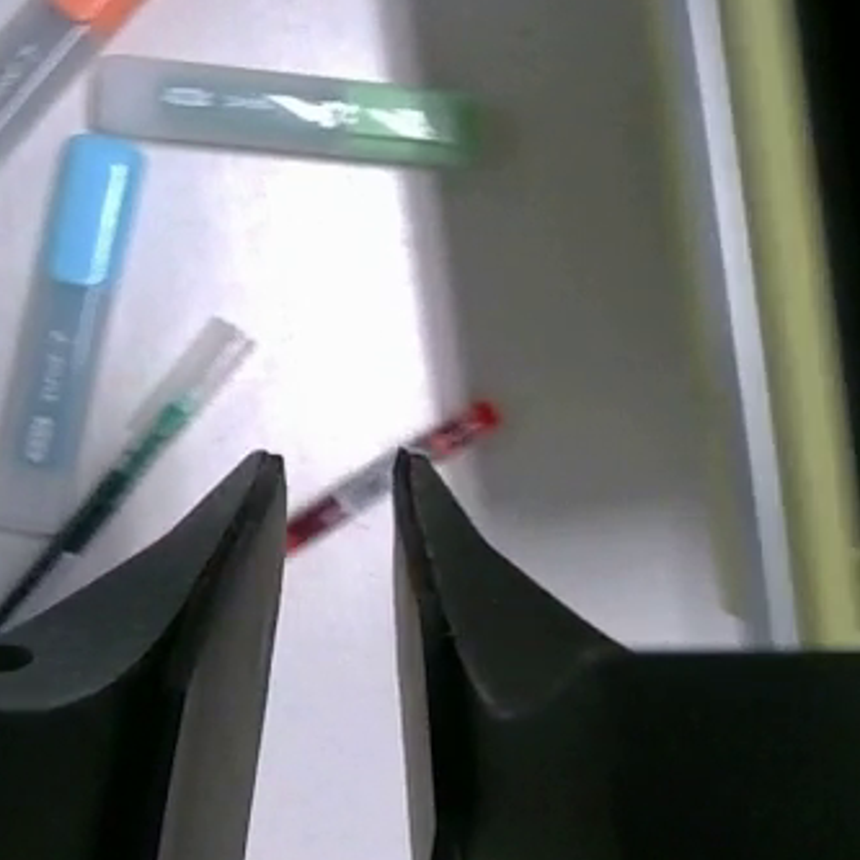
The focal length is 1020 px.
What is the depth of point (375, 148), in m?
0.318
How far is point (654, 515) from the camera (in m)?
0.348
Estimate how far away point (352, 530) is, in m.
0.325
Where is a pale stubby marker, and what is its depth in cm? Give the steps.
Pixel: (102, 171)
Endpoints: (23, 530), (105, 138)
Size in pixels = √((105 − 23)² + (530 − 138)²) = 400 px
Actual size ≈ 12.0 cm
Depth = focal length × actual size ÷ size in pixels = 1020 × 12.0 ÷ 400 = 30.6 cm
